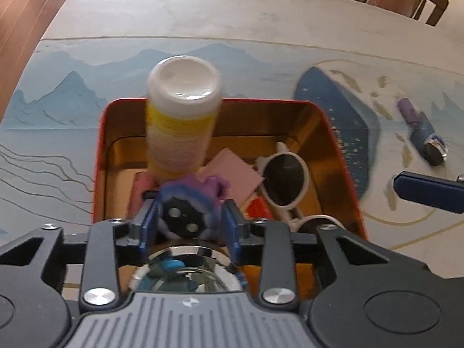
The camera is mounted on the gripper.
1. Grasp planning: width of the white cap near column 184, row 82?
4.3 centimetres
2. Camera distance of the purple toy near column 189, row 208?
19.3 centimetres
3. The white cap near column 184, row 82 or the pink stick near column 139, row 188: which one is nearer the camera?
the white cap
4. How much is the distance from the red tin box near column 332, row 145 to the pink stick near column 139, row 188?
15.9 centimetres
